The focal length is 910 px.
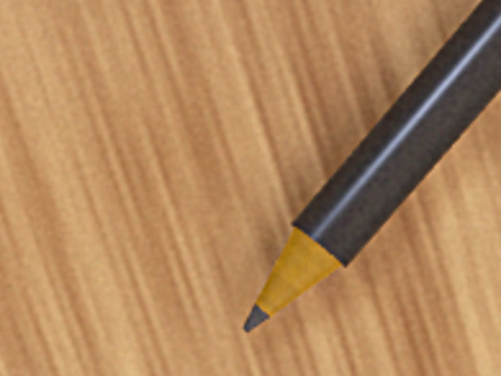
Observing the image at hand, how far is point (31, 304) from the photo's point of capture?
0.639ft

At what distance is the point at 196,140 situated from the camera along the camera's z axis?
0.198 meters

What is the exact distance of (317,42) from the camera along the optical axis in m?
0.201

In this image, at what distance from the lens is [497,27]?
0.194 m

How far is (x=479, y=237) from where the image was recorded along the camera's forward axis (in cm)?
21.2

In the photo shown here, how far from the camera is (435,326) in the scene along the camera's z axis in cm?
21.2
